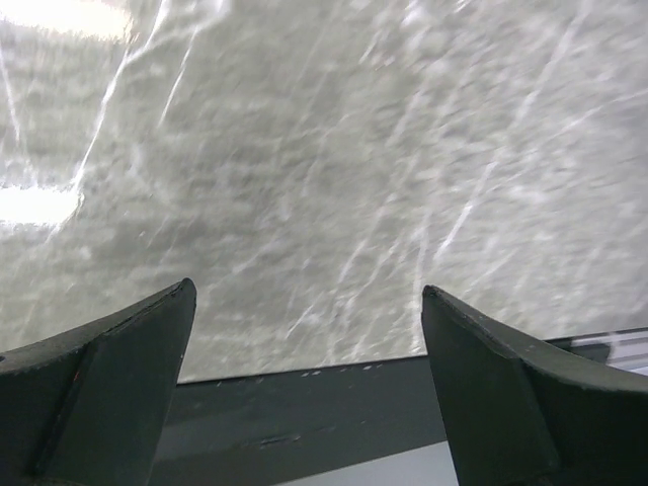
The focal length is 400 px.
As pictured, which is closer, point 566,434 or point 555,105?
point 566,434

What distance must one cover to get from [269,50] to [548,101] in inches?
10.45

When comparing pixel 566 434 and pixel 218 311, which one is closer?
pixel 566 434

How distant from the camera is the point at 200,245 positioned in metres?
0.272

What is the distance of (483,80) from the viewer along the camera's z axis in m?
0.324

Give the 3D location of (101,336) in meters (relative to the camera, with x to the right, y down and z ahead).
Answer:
(-0.051, 0.021, 0.090)

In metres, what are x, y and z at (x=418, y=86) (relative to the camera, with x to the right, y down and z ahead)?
(0.073, -0.121, 0.301)

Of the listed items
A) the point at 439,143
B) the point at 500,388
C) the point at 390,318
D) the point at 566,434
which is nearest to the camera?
the point at 566,434

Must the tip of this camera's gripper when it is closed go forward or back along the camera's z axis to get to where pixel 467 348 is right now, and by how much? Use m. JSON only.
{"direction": "back", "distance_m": 0.047}

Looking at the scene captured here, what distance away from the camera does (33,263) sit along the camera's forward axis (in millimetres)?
235

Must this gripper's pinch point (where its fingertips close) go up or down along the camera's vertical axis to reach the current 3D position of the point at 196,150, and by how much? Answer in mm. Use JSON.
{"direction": "up", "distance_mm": 78}

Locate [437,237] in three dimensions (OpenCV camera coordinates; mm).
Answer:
(104, -7, 358)

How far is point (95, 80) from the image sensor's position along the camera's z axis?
0.218 meters

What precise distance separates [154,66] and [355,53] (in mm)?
132

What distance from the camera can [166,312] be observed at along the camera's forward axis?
123 mm

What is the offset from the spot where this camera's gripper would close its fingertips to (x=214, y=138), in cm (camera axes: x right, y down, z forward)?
(-6.4, -8.7, 10.4)

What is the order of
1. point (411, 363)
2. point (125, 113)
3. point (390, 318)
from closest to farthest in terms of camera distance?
point (125, 113), point (390, 318), point (411, 363)

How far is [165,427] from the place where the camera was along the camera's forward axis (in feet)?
0.995

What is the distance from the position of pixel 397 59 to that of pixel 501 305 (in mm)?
281

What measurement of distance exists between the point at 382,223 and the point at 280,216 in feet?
0.290

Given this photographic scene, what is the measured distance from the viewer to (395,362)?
387 millimetres

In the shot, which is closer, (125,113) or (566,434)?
(566,434)

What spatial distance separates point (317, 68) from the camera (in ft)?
0.871

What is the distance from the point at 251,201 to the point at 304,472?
10.54 inches

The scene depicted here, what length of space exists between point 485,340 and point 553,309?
449 millimetres

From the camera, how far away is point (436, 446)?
1.493 feet

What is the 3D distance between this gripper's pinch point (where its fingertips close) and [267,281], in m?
0.157
